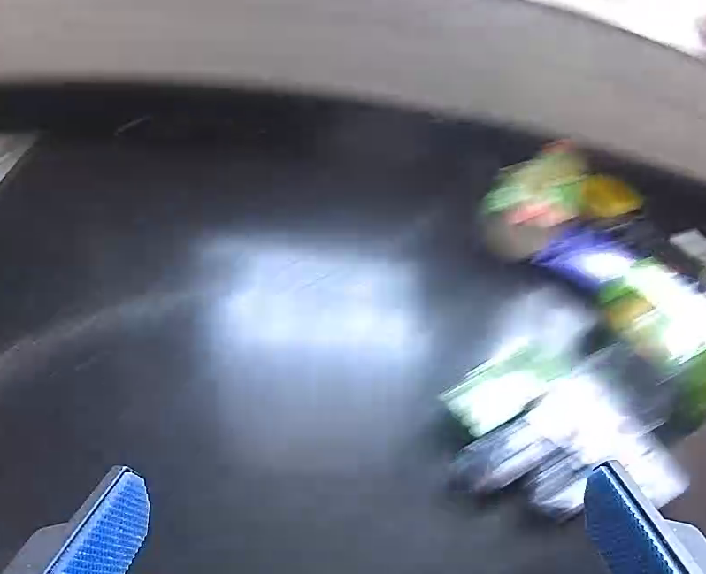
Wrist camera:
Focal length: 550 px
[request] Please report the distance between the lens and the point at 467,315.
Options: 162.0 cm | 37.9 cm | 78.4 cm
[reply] 37.9 cm
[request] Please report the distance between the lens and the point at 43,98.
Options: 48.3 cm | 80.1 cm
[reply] 48.3 cm
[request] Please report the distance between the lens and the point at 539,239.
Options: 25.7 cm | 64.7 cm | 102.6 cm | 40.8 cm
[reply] 40.8 cm
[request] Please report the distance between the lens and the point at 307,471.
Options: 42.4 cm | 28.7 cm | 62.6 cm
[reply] 28.7 cm
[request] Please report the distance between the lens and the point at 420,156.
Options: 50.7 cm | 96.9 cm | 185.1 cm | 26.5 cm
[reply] 50.7 cm
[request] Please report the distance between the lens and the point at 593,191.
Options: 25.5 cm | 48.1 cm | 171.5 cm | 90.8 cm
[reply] 48.1 cm
